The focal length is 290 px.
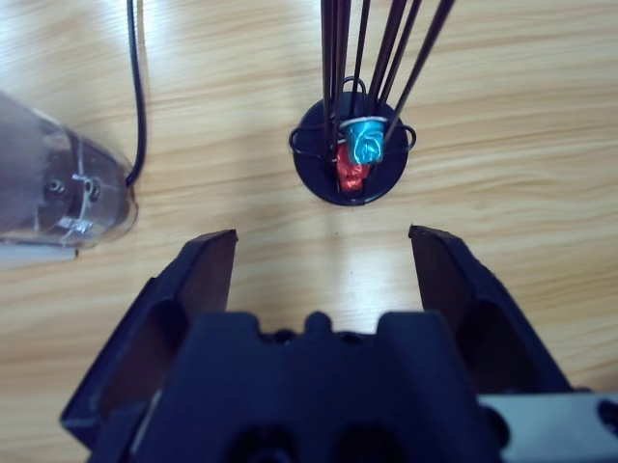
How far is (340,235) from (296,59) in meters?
0.18

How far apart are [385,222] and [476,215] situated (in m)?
0.09

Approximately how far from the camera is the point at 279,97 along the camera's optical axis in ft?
0.95

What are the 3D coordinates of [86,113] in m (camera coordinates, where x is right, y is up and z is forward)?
(-0.239, 0.137, 0.293)

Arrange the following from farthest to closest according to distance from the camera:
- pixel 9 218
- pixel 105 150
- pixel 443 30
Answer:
pixel 443 30 > pixel 105 150 > pixel 9 218

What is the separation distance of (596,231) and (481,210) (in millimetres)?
115

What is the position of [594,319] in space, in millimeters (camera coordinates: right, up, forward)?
(267, -72, 269)

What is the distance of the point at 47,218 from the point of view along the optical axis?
202mm

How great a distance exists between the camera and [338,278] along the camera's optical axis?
0.909 ft

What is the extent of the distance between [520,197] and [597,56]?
0.18 metres

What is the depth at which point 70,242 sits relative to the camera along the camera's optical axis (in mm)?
249

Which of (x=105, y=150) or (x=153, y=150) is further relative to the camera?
(x=153, y=150)

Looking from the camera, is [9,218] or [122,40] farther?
[122,40]

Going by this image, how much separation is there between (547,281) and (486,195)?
0.331 ft

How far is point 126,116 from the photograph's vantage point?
0.29 m

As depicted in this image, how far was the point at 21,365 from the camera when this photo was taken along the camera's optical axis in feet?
0.92

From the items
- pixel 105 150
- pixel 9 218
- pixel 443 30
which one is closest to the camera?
pixel 9 218

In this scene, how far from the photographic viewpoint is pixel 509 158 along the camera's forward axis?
0.919 ft

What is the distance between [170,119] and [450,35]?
29.7 cm

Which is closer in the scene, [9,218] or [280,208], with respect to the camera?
[9,218]

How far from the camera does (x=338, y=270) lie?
0.28m

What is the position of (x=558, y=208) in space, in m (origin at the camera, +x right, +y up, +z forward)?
(0.235, 0.036, 0.276)

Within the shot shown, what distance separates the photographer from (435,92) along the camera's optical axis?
28.5 centimetres
